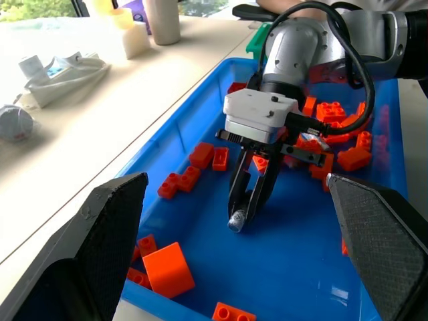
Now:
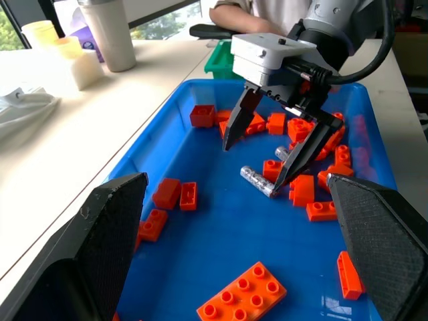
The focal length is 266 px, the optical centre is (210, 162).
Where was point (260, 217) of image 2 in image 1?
[280, 183]
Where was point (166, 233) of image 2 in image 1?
[199, 187]
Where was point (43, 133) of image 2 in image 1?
[96, 94]
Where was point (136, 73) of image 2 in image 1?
[180, 47]
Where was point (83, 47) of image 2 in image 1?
[134, 18]
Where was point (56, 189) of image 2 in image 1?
[107, 142]
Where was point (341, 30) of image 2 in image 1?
moved
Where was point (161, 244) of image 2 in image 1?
[193, 194]
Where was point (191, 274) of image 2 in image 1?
[217, 220]
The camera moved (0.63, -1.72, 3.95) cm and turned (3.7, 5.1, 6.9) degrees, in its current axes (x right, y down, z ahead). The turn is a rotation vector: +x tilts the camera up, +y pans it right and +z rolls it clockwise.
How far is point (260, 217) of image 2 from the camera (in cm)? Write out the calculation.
In image 1: (280, 183)
Lens distortion: small
With the camera's turn undone = (280, 183) rotated by (-3.7, -5.1, -6.9) degrees = (259, 193)
Shift in y = 193 - 217 = -24 px
Pixels from centre = 193 - 162 = 31 px
Depth = (focal length * move down - pixels from centre * move ahead) / shift = (266 * (-1.72) - 31 * 3.95) / (-24) = (-457.52 - 122.45) / (-24) = -579.97 / (-24) = 24.2 cm
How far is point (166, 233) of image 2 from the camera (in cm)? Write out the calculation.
In image 1: (199, 187)
Lens distortion: small
With the camera's turn undone = (199, 187) rotated by (-3.7, -5.1, -6.9) degrees = (179, 207)
Shift in y = 207 - 233 = -26 px
Pixels from centre = 207 - 162 = 45 px
Depth = (focal length * move down - pixels from centre * move ahead) / shift = (266 * (-1.72) - 45 * 3.95) / (-26) = (-457.52 - 177.75) / (-26) = -635.27 / (-26) = 24.4 cm
